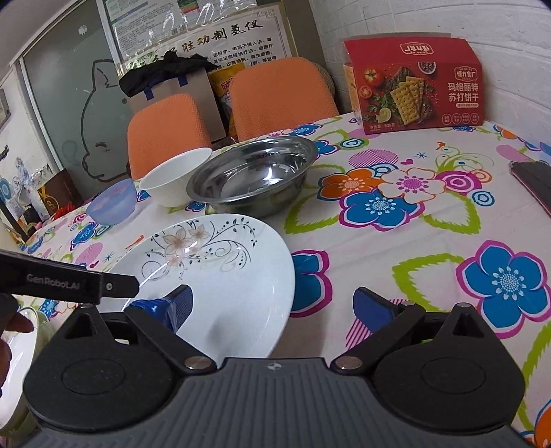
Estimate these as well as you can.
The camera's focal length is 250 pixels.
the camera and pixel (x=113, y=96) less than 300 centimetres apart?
yep
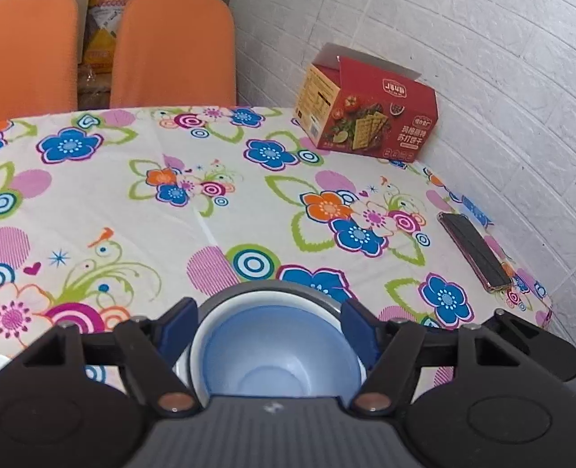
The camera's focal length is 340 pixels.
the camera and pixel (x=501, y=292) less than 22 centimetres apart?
nope
